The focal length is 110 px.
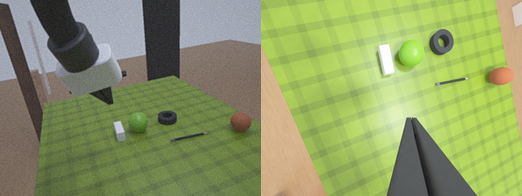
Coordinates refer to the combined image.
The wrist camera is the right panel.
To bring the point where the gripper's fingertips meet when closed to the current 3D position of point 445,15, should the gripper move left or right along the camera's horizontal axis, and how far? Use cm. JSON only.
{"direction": "right", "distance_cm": 12.4}

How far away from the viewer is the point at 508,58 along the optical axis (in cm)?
156.7

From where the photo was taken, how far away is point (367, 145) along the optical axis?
26.6 centimetres

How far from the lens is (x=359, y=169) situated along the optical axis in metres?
0.264

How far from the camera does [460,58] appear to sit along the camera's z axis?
311mm

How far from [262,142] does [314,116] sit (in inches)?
50.94

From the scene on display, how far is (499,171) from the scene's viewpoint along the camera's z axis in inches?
14.39

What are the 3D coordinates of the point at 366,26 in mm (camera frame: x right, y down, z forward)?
(-58, -164, 252)

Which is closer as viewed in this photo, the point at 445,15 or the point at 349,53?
the point at 349,53

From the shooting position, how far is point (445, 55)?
30.0 centimetres

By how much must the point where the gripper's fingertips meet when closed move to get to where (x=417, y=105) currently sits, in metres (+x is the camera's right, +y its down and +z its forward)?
(0.048, -0.004, 0.170)

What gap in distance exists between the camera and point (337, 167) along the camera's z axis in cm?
25.3

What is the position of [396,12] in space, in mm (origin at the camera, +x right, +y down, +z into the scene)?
(11, -206, 265)

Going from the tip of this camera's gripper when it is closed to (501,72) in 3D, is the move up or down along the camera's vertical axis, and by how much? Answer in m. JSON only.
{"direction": "up", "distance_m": 0.093}

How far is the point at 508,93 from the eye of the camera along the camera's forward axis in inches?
14.07

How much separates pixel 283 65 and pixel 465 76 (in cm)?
44.5

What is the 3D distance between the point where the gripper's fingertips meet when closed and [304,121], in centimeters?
23.9

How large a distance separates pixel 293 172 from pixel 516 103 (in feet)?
9.651

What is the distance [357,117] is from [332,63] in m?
0.134

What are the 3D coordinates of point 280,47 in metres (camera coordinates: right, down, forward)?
(-0.223, -0.101, 0.218)

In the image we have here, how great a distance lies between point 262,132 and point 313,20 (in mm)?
1331

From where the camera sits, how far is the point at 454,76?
0.310 meters

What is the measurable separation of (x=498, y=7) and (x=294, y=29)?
2347 mm
